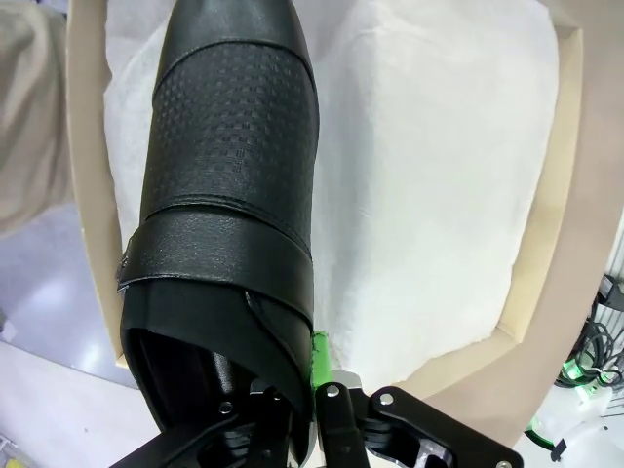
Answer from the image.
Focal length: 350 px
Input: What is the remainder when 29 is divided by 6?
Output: The remainder is 5.
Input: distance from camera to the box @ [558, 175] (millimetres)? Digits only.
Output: 276
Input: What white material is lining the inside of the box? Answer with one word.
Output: Paper
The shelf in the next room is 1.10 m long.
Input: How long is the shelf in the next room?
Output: 1.10 m
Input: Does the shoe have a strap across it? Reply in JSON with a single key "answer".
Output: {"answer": "yes"}
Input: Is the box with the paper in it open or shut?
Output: It is open
